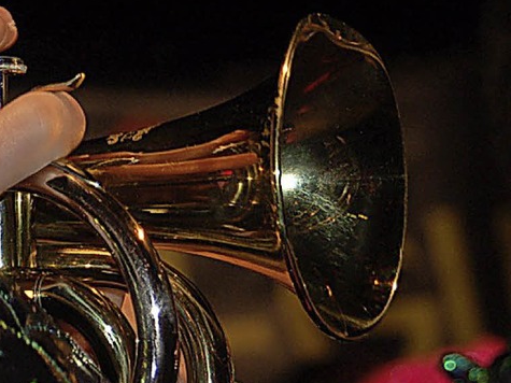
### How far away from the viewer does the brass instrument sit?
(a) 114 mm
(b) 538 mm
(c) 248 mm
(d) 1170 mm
(b)

